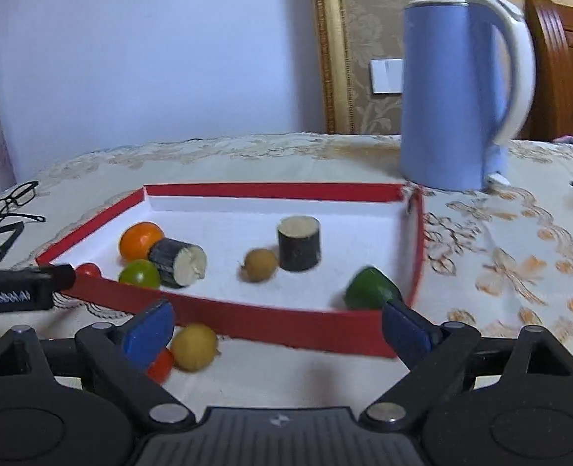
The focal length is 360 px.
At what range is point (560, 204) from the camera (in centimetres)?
34.4

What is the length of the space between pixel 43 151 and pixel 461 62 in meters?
1.352

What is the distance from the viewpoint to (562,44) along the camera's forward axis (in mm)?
733

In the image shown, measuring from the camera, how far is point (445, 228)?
12.93 inches

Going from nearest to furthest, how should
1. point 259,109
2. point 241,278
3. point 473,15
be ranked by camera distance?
point 241,278
point 473,15
point 259,109

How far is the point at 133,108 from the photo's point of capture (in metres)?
1.055

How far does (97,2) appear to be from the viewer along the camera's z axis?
90.3cm

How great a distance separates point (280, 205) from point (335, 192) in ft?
0.195

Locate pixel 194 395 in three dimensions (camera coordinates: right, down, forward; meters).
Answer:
(-0.051, 0.093, 0.191)

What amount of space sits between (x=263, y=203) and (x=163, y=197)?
132 mm

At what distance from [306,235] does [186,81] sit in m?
0.913

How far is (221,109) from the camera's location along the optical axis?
1.044 meters

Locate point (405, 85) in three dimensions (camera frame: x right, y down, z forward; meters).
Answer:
(0.152, -0.185, 0.430)

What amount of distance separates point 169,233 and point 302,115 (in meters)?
0.758

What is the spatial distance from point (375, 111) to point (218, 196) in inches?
26.23

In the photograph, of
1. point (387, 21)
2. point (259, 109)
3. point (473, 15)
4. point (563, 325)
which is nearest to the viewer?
point (563, 325)

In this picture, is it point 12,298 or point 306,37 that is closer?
point 12,298

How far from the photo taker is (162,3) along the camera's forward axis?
0.907 m

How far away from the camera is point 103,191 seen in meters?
0.548

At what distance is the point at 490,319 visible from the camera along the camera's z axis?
214mm

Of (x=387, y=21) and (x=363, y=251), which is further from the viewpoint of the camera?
(x=387, y=21)

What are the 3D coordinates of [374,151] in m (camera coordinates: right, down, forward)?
(0.144, -0.132, 0.587)

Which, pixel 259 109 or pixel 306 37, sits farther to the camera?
pixel 259 109
